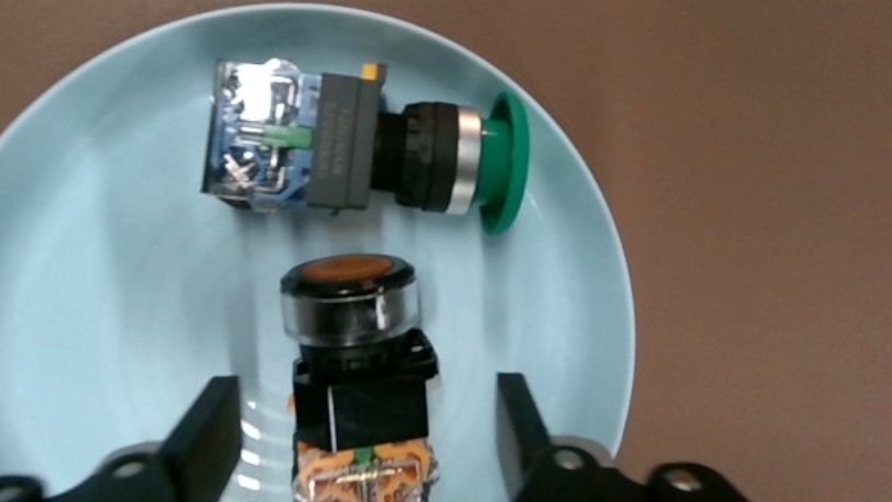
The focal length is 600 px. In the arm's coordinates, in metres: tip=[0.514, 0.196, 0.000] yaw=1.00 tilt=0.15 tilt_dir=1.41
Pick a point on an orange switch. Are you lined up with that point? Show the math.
Orange switch: pixel (357, 391)
Spot straight below the gripper: (370, 399)
Error right in the image ≈ -0.004 m
Error up in the image ≈ 0.010 m
Image right, in the arm's axes = (cos(yaw), sin(yaw)) = (cos(1.00), sin(1.00)) = (0.540, 0.841)
Image up, in the arm's axes = (-sin(yaw), cos(yaw)) = (-0.841, 0.540)
Move = error right · image right + error up · image up = -0.004 · (0.540, 0.841) + 0.010 · (-0.841, 0.540) = (-0.011, 0.002) m
Goal = tip + move = (0.514, 0.196) + (-0.011, 0.002) = (0.503, 0.198) m
Distance to move = √((-0.011)² + 0.002²) = 0.011 m
Lined up (within 0.02 m)? 0.011 < 0.02, so yes
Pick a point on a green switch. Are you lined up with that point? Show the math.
Green switch: pixel (357, 143)
Spot straight below the gripper: (370, 399)
Error right in the image ≈ -0.003 m
Error up in the image ≈ 0.071 m
Image right, in the arm's axes = (cos(yaw), sin(yaw)) = (cos(1.00), sin(1.00)) = (0.540, 0.841)
Image up, in the arm's axes = (-sin(yaw), cos(yaw)) = (-0.841, 0.540)
Move = error right · image right + error up · image up = -0.003 · (0.540, 0.841) + 0.071 · (-0.841, 0.540) = (-0.061, 0.036) m
Goal = tip + move = (0.514, 0.196) + (-0.061, 0.036) = (0.453, 0.232) m
Distance to move = √((-0.061)² + 0.036²) = 0.071 m
Lined up (within 0.02 m)? 0.071 ≥ 0.02, so no
